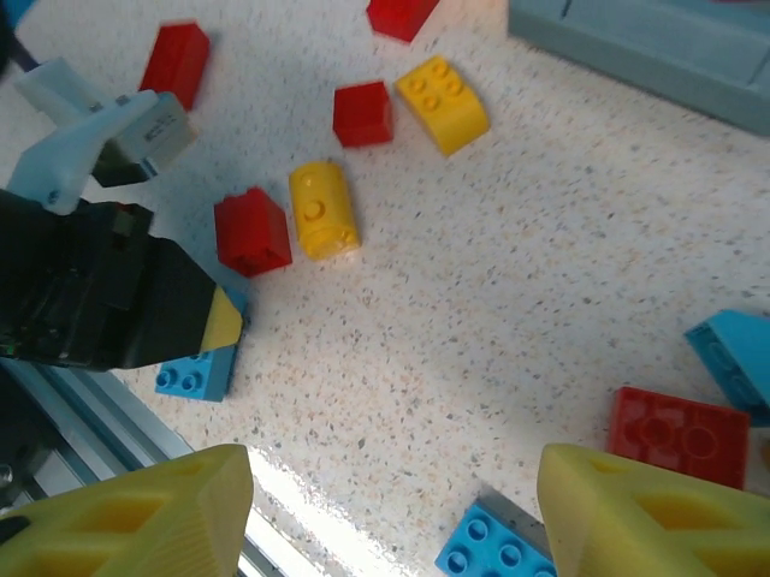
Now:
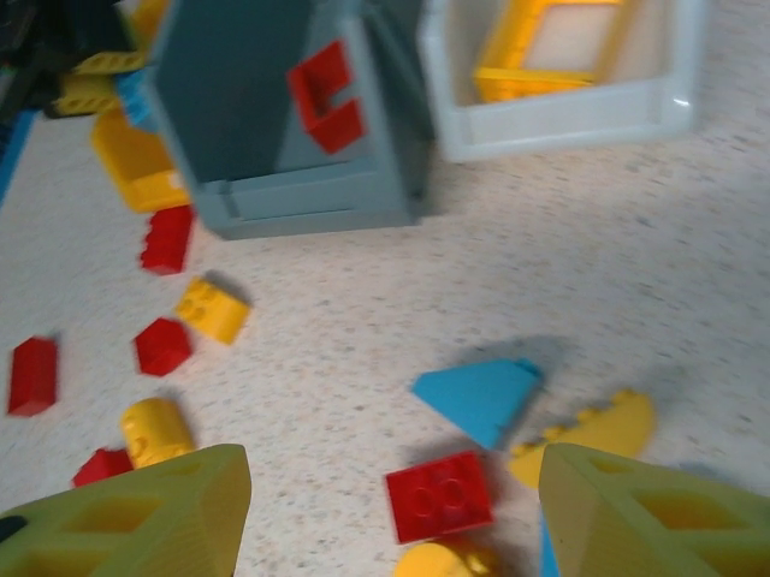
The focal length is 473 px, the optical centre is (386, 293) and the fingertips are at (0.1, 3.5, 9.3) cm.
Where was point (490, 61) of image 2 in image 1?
out of view
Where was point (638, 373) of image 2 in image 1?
out of view
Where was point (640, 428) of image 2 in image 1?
out of view
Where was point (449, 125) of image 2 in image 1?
out of view
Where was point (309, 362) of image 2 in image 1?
[542, 223]
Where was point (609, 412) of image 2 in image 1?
out of view
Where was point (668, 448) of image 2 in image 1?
out of view
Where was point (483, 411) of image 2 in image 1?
out of view
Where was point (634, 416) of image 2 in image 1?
out of view
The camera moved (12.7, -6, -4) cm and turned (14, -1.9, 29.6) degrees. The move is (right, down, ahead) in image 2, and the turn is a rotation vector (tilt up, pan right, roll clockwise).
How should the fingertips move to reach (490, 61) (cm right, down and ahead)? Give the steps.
Match in image 1: out of view, so can't triangulate
Depth by eye ≈ 26.9 cm
Right of the camera = (x - centre x) · depth / focal length = (490 - 386) · 26.9 / 473 = 5.9 cm
Down from the camera = (y - centre y) · depth / focal length = (61 - 293) · 26.9 / 473 = -13.2 cm
Offset = (right, down, depth) - fingertips = (5.9, -13.2, 26.9) - (0.1, 3.5, 9.3) = (5.8, -16.7, 17.6) cm
Is that point where the fingertips would close? no
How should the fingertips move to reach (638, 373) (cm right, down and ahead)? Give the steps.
Match in image 1: out of view, so can't triangulate
Depth by eye ≈ 21.5 cm
Right of the camera ≈ 11.6 cm
Down from the camera ≈ 3.7 cm
Offset = (right, down, depth) - fingertips = (11.6, 3.7, 21.5) - (0.1, 3.5, 9.3) = (11.5, 0.2, 12.2) cm
Is that point where the fingertips would close? no
